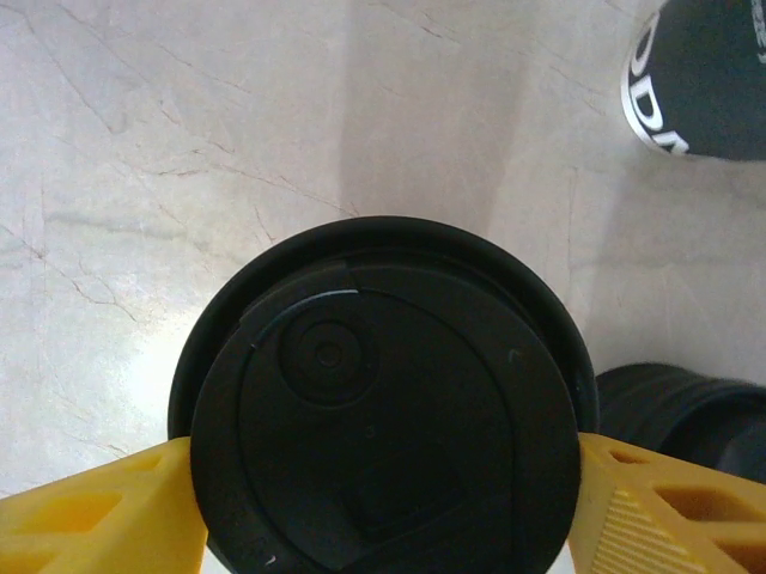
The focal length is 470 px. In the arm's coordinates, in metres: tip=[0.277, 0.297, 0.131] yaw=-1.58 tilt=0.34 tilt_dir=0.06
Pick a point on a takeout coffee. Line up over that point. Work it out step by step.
Takeout coffee: at (383, 395)
Going straight down, the gripper lands at: (385, 465)
Gap right in the picture ≈ 0.000 m
Gap up in the picture ≈ 0.018 m
Picture right, in the arm's axes = (cos(yaw), sin(yaw)) = (cos(-1.58), sin(-1.58)) = (-0.009, -1.000)
Picture up, in the arm's axes = (-sin(yaw), cos(yaw)) = (1.000, -0.009)
Move = gap right × picture right + gap up × picture up = 0.000 × (-0.009, -1.000) + 0.018 × (1.000, -0.009) = (0.018, 0.000) m
New position = tip + move = (0.277, 0.297) + (0.018, 0.000) = (0.295, 0.297) m
Distance to move = √(0.018² + 0.000²) = 0.018 m
Lined up before moving (within 0.02 m)? 0.018 < 0.02, so yes
